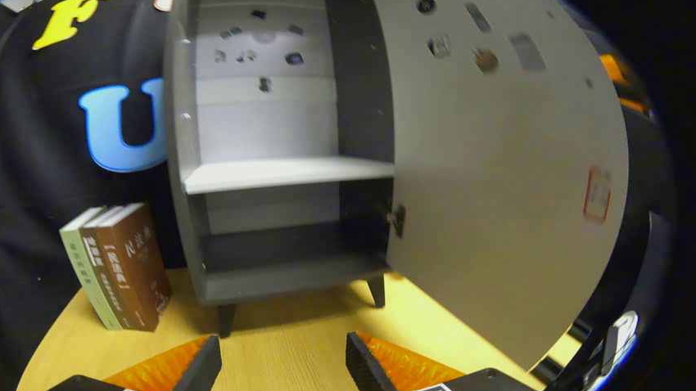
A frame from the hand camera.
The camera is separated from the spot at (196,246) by 35 centimeters.
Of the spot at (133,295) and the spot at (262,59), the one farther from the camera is the spot at (262,59).
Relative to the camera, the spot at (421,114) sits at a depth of 37 centimeters.
